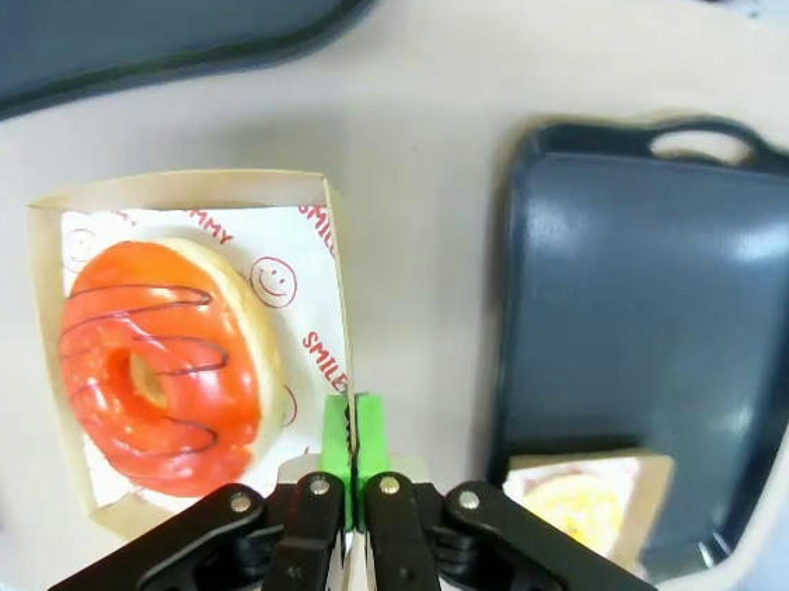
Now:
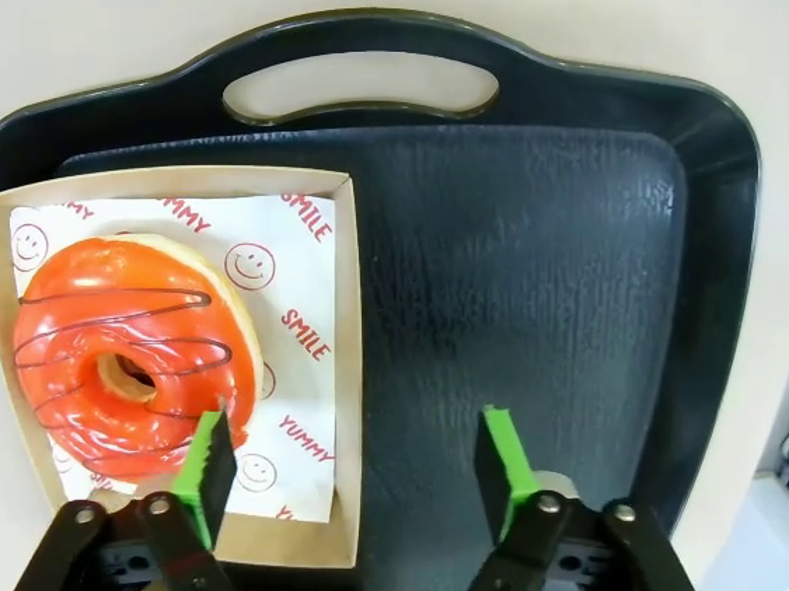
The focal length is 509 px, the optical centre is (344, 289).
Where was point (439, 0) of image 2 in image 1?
[717, 105]
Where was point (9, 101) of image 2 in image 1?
[501, 106]
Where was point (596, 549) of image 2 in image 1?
on the gripper
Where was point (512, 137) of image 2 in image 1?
[741, 174]
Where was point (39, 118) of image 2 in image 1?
[564, 126]
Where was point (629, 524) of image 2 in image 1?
on the gripper
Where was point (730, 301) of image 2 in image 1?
out of view
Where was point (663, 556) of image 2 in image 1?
on the gripper
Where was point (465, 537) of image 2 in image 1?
[701, 400]
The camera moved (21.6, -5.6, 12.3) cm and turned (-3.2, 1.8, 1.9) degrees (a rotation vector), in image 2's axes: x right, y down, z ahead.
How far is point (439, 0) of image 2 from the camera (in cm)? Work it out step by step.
Same point in image 1: (717, 105)
Lens distortion: too large to triangulate
Depth by eye ≈ 14.9 cm
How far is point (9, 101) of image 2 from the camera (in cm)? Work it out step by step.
Same point in image 1: (501, 106)
Lens distortion: too large to triangulate
Depth by eye ≈ 16.1 cm
